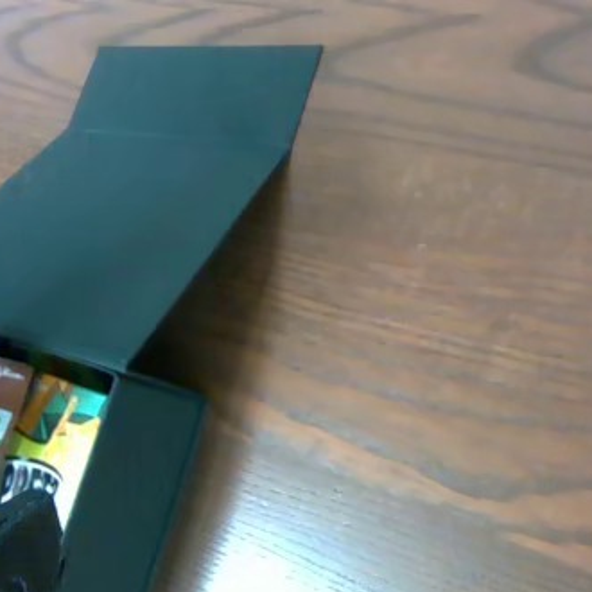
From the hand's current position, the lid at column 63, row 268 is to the left.
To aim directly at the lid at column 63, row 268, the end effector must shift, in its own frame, down.
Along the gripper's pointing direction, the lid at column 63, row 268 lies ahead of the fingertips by 24.3 cm.
